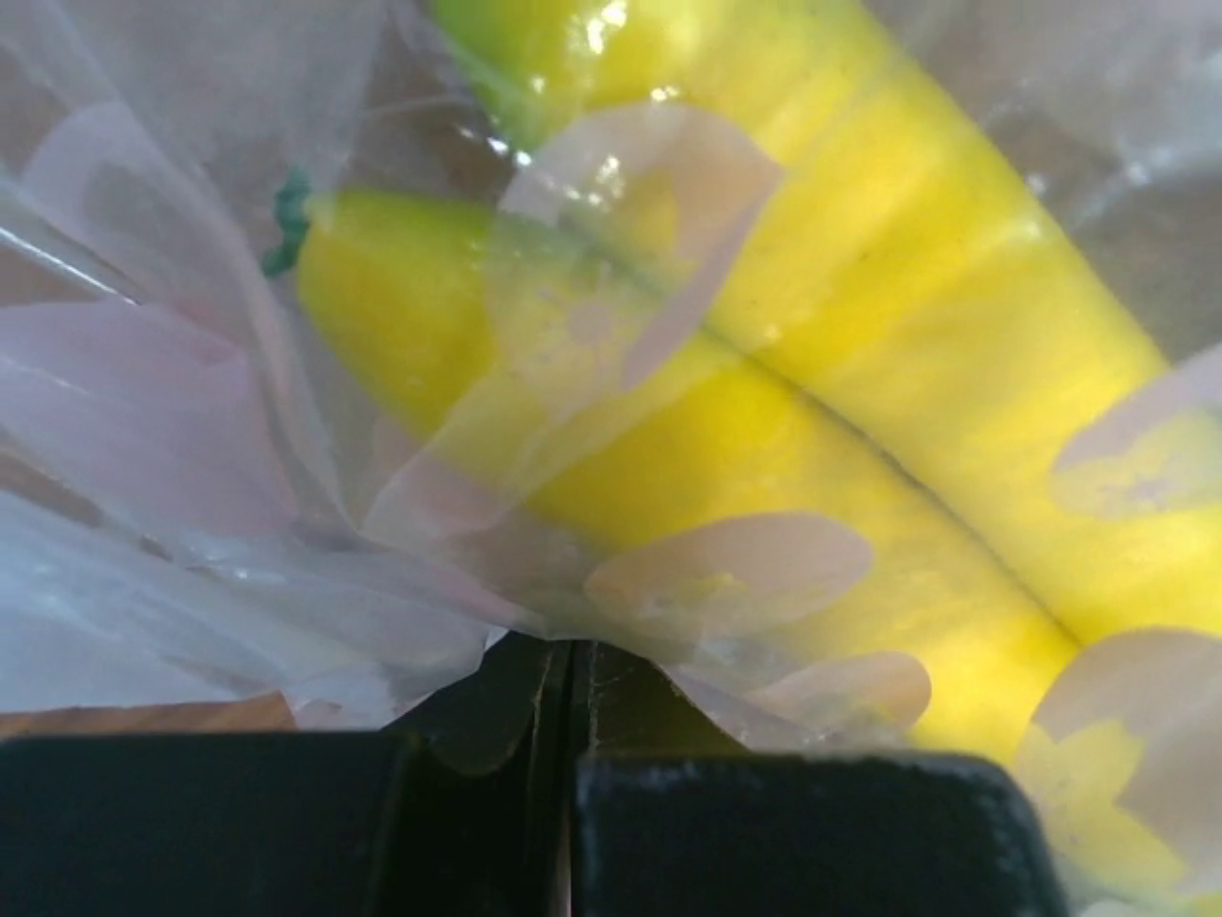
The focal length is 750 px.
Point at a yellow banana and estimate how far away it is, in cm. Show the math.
Pixel: (905, 281)
Opposite edges: (777, 371), (990, 145)
Size in pixels = sqrt((990 - 777)^2 + (371 - 145)^2) = 311 px
Actual size ≈ 3.8 cm
Depth = focal length * actual size / size in pixels = 750 * 3.8 / 311 = 9.2 cm
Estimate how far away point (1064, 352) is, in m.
0.10
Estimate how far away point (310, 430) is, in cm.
11.3
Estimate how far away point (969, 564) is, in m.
0.12
